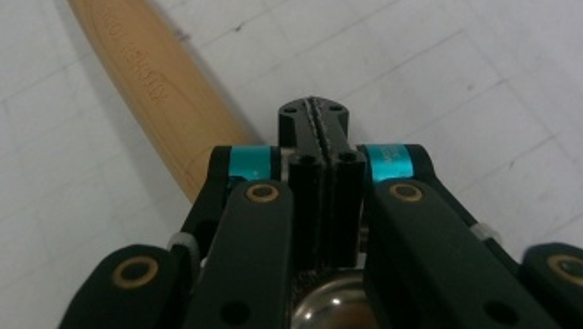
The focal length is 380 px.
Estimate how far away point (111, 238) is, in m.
0.11
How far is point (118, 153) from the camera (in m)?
0.12
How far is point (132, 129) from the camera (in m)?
0.12
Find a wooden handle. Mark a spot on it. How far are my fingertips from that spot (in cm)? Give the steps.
Where the fingertips would meet: pixel (300, 139), depth ≈ 11.2 cm
Wooden handle: pixel (188, 122), depth ≈ 10.9 cm
Ahead = object depth − fingertip depth = 10.9 − 11.2 = -0.3 cm
Right of the fingertips ≈ -3.2 cm
Down from the fingertips ≈ -0.5 cm
Distance = √(ahead² + right² + down²) = √((-0.3)² + (-3.2)² + (-0.5)²) = 3.3 cm
